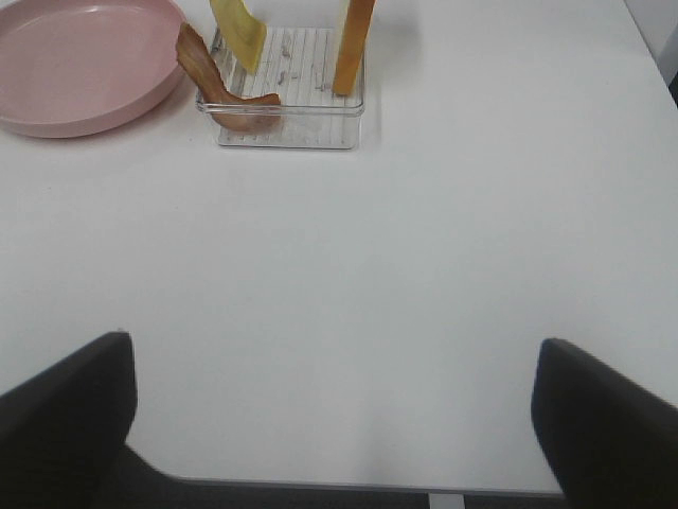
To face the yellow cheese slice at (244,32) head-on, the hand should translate 80 mm to the left and 72 mm up.
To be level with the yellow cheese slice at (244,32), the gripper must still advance 434 mm.
